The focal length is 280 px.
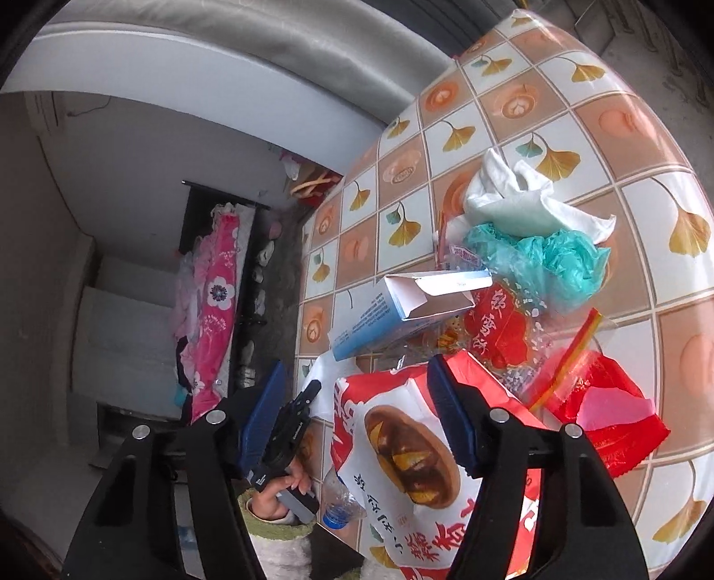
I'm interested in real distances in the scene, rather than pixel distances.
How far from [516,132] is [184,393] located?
8.048 feet

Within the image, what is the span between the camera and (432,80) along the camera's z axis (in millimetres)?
579

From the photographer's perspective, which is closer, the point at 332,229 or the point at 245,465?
the point at 245,465

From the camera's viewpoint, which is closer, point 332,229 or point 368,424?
point 368,424

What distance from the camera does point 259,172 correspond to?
1904 millimetres

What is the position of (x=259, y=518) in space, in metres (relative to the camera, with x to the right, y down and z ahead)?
(-0.119, 0.278, 0.243)

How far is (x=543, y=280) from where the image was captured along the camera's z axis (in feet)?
0.461

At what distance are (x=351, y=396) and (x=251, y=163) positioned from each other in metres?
2.115

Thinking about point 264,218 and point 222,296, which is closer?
point 222,296

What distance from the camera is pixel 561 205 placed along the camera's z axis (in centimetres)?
14.8

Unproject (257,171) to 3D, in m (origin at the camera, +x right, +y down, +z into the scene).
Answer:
(-0.764, -0.968, 1.896)

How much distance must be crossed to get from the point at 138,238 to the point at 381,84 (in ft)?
11.353

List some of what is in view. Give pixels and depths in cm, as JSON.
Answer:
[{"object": "bread wrapper", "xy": [402, 451], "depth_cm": 12.6}]

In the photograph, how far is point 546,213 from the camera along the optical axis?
5.71 inches

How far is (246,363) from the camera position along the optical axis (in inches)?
85.96

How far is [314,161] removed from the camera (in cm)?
103.1

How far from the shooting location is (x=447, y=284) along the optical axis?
0.158 meters

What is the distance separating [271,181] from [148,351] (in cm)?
311.9
